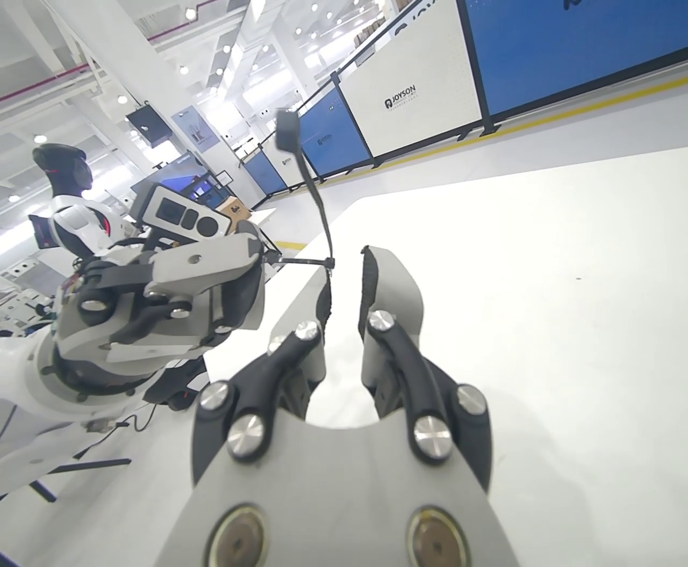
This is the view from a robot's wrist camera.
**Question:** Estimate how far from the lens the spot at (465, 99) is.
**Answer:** 2253 mm

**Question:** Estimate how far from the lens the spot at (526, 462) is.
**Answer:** 167 mm

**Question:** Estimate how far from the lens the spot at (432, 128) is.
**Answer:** 2599 mm

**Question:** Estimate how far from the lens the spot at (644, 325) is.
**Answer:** 184 mm

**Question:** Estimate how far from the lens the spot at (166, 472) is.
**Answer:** 1226 mm

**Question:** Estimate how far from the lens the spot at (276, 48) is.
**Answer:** 4782 mm

